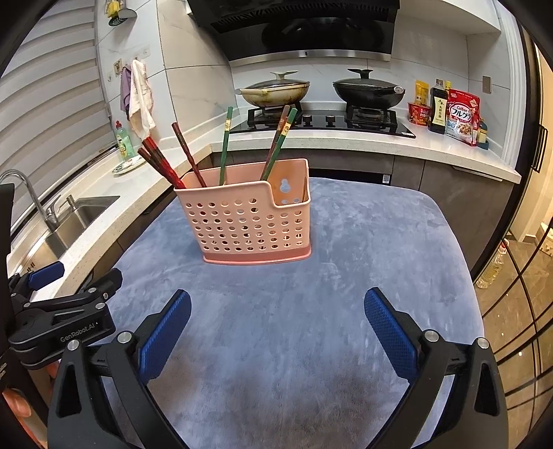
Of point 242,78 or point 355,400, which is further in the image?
point 242,78

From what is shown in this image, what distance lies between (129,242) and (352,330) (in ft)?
1.803

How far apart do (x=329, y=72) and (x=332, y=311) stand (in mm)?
1196

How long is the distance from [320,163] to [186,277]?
581mm

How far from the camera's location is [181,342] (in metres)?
0.248

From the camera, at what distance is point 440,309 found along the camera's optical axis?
0.234 metres

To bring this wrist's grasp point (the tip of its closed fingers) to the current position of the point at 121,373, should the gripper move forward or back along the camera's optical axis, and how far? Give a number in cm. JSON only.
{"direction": "back", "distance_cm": 8.2}

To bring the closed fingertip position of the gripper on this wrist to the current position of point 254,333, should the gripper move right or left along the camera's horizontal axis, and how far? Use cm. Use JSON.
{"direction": "left", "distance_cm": 3.2}

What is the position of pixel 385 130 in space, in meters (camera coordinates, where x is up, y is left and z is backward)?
(0.382, -0.406, -0.667)

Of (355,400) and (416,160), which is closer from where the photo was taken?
(355,400)

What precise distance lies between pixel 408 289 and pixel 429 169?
0.562m

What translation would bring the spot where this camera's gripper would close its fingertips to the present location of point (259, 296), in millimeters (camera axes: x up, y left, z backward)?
(-57, 28, -172)

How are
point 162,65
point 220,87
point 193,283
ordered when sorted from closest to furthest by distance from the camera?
point 193,283 < point 162,65 < point 220,87

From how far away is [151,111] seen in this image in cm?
70.2

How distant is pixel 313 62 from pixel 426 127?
69.2 cm

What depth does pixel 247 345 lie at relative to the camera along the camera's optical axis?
0.245 m

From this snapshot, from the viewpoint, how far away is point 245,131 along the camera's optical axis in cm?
80.2

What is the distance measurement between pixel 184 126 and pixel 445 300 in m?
1.013

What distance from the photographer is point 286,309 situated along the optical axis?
0.281 m

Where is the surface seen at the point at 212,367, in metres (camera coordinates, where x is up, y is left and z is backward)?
(-0.170, 0.082, -0.222)

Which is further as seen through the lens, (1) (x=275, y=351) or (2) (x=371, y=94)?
(2) (x=371, y=94)

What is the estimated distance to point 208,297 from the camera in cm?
30.5

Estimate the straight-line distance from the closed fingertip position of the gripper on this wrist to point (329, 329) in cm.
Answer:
16.3

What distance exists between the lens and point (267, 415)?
17.3cm

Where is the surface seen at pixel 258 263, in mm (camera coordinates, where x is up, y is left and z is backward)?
(-50, 32, -346)

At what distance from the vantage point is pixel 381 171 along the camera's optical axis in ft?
2.194

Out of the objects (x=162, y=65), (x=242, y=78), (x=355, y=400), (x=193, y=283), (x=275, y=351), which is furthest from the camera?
(x=242, y=78)
